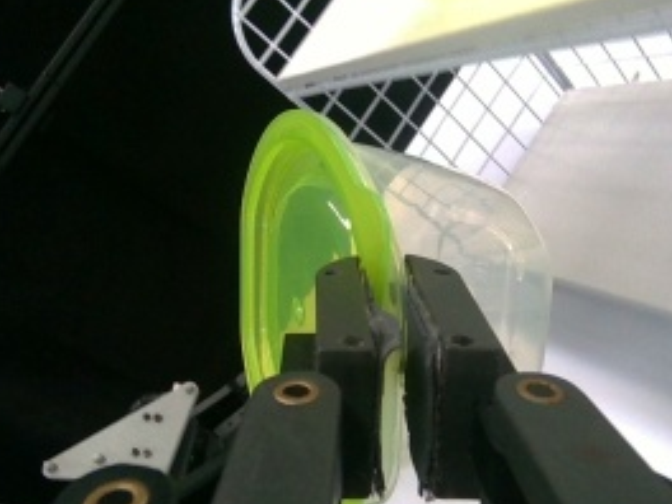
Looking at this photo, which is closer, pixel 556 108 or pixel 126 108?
pixel 556 108

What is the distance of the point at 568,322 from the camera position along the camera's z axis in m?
0.330

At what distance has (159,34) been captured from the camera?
1.075 meters

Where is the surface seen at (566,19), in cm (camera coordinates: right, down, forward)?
(5.7, -5.8, 14.0)

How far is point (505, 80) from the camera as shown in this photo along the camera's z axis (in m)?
0.484

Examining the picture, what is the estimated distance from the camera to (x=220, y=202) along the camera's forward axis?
121.6cm

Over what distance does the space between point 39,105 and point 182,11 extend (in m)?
0.322

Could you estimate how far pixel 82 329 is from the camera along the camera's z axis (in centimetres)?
114.1

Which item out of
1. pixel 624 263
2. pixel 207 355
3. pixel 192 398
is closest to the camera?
pixel 624 263

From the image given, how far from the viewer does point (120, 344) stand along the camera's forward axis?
3.875 feet

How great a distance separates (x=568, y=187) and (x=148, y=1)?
95.1 cm

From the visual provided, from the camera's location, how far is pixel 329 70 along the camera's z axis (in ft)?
0.897

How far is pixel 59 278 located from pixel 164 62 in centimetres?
47.7

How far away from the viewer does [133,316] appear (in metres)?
1.182

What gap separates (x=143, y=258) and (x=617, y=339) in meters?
1.036

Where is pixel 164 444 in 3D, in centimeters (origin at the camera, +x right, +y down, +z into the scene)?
(-10.4, 11.6, 32.8)

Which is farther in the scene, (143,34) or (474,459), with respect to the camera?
(143,34)

